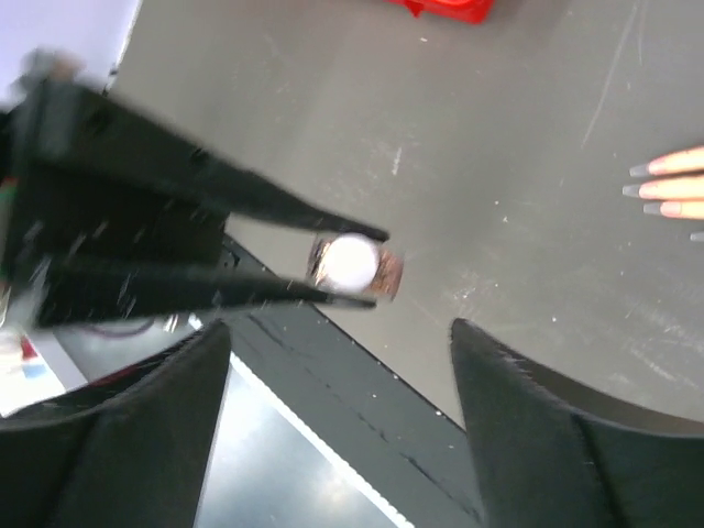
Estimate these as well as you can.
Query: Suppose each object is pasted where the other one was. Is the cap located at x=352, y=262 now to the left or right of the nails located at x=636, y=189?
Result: Right.
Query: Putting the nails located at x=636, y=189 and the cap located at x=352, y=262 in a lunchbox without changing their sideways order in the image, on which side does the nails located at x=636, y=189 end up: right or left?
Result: Right.
